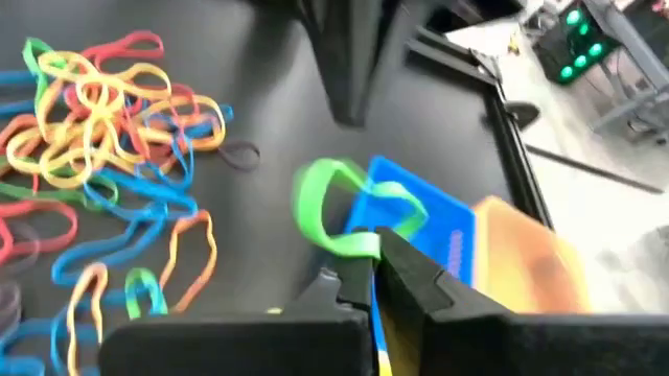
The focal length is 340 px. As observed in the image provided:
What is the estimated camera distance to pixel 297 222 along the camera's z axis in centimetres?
30.4

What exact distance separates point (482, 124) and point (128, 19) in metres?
0.472

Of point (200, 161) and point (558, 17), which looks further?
point (558, 17)

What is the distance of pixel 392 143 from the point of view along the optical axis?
0.410 metres

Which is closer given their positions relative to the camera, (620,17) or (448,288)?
(448,288)

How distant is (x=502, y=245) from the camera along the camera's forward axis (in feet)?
1.212

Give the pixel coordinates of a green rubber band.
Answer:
[333, 205]

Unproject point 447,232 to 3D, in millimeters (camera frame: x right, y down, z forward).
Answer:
(110, 43, 333)

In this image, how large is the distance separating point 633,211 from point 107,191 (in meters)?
2.972

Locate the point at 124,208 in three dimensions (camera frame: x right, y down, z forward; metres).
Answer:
(-0.155, 0.015, 0.249)

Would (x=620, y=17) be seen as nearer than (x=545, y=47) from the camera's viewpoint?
Yes

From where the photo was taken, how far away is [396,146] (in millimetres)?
410

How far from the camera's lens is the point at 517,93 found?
240.9 centimetres

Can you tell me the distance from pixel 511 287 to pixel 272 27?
1.364ft

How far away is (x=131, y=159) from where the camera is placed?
0.857 ft

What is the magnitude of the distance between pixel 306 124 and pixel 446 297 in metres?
0.321

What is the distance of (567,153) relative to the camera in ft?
7.429

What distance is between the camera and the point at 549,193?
76.91 inches
